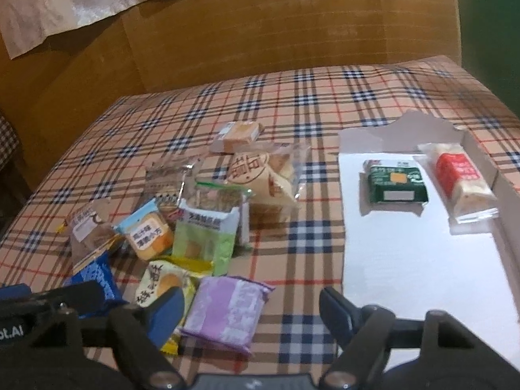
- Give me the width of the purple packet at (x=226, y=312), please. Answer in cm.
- Looks like 5.1 cm.
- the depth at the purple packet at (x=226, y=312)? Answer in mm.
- The depth is 209 mm.
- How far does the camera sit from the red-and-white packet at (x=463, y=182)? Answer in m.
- 0.237 m or so.
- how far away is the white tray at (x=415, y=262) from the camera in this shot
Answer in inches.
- Somewhere near 8.9 in.
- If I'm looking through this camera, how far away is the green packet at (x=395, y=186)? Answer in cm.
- About 25.9 cm.
